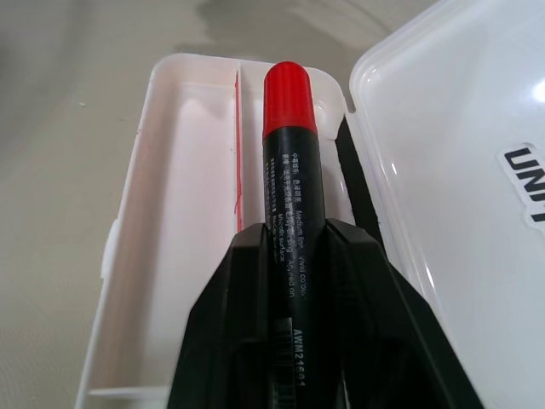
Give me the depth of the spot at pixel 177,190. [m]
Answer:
About 0.136 metres
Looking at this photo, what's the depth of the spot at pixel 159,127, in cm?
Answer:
About 14.8 centimetres
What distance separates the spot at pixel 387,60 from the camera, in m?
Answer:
About 0.150 metres
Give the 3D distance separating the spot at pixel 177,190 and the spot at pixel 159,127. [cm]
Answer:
About 3.3 centimetres
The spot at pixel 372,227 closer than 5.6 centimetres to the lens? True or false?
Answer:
False
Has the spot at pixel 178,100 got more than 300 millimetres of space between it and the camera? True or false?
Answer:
False
